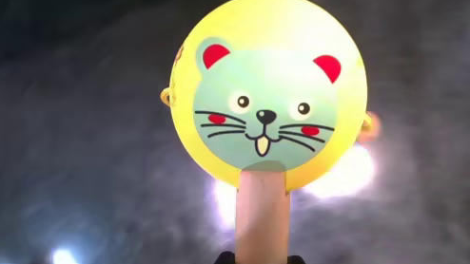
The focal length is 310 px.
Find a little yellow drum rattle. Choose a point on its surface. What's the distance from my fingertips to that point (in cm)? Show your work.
Where the fingertips would meet: at (263, 258), depth ≈ 9.9 cm
Little yellow drum rattle: at (265, 94), depth ≈ 7.7 cm
Ahead = object depth - fingertip depth = 7.7 - 9.9 = -2.2 cm
Right of the fingertips ≈ 0.0 cm
Down from the fingertips ≈ -4.8 cm
Distance = sqrt(ahead^2 + right^2 + down^2) = sqrt((-2.2)^2 + 0.0^2 + (-4.8)^2) = 5.3 cm
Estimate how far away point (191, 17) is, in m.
0.222
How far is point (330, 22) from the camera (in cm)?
7.5
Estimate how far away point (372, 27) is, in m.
0.230
